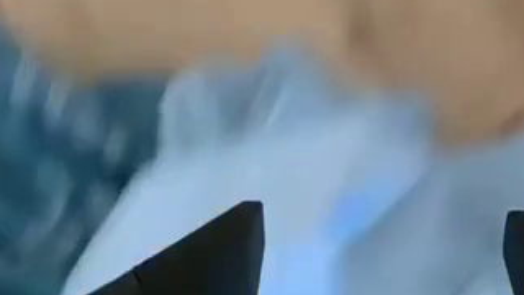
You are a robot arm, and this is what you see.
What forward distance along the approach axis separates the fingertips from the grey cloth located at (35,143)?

about 213 mm

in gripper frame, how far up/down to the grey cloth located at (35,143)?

down by 58 mm

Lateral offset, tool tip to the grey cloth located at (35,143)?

left by 201 mm

